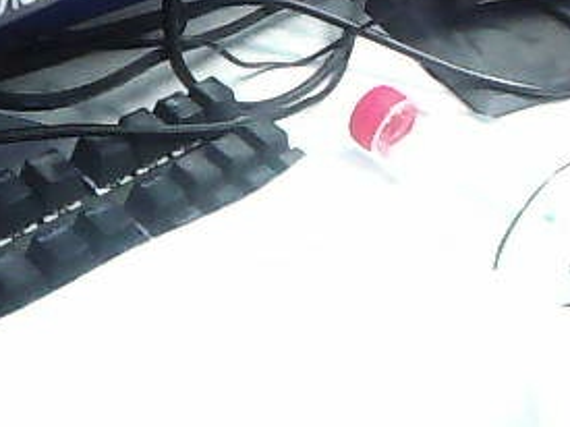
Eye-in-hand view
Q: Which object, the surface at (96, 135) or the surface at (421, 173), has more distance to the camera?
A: the surface at (421, 173)
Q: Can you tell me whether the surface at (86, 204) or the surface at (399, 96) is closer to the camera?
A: the surface at (86, 204)
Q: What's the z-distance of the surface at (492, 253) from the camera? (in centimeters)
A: around 42.4cm
